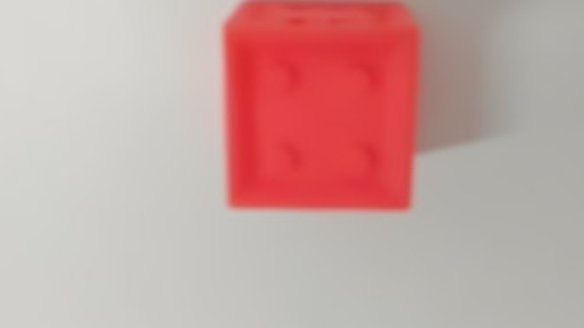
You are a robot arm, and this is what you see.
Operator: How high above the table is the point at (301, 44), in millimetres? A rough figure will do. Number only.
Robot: 49
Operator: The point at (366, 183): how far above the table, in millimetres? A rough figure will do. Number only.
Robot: 50
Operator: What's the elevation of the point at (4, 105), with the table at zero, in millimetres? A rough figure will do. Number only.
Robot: 0
